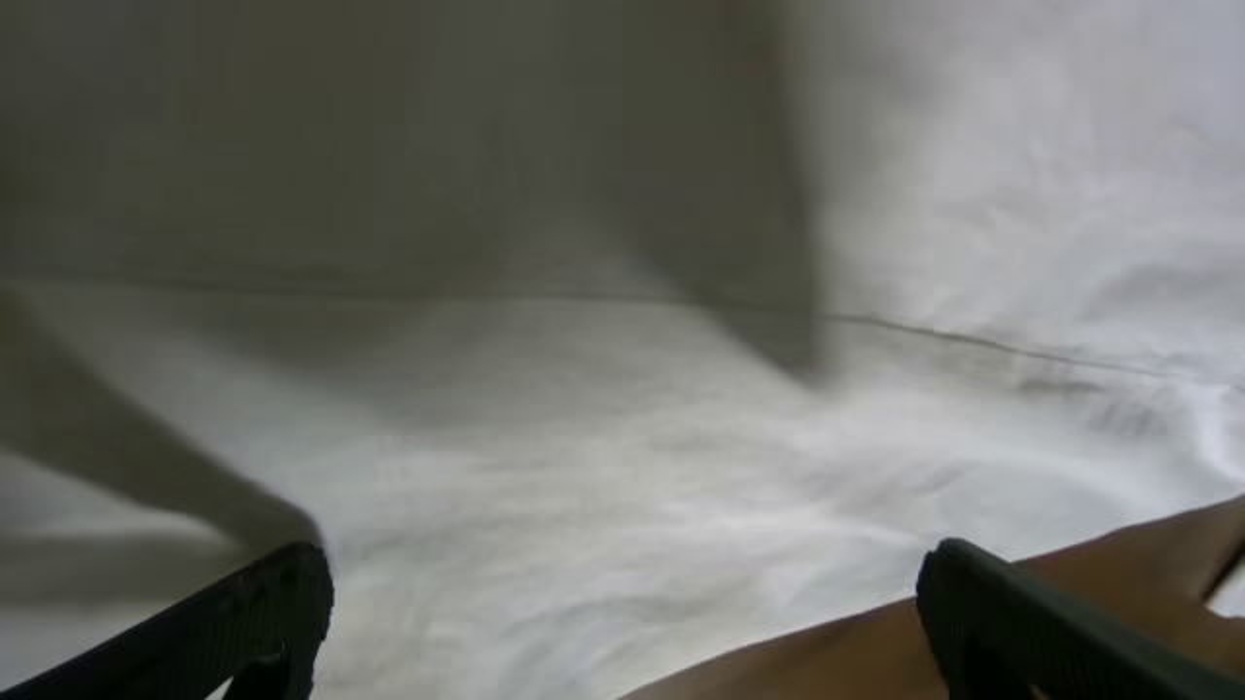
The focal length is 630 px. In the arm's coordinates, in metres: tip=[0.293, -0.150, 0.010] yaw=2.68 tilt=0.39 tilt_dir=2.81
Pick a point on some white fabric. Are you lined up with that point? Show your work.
White fabric: at (438, 242)
Going straight down, the gripper lands at: (578, 499)
Offset right in the image ≈ -0.020 m
Offset up in the image ≈ 0.048 m
Image right, in the arm's axes = (cos(yaw), sin(yaw)) = (cos(2.68), sin(2.68)) = (-0.895, 0.445)
Image up, in the arm's axes = (-sin(yaw), cos(yaw)) = (-0.445, -0.895)
Move = offset right × image right + offset up × image up = -0.020 × (-0.895, 0.445) + 0.048 × (-0.445, -0.895) = (-0.003, -0.052) m
New position = tip + move = (0.293, -0.150) + (-0.003, -0.052) = (0.290, -0.202) m
Length of the move = √((-0.003)² + (-0.052)²) = 0.052 m
Lined up (within 0.02 m)? 0.052 ≥ 0.02, so no
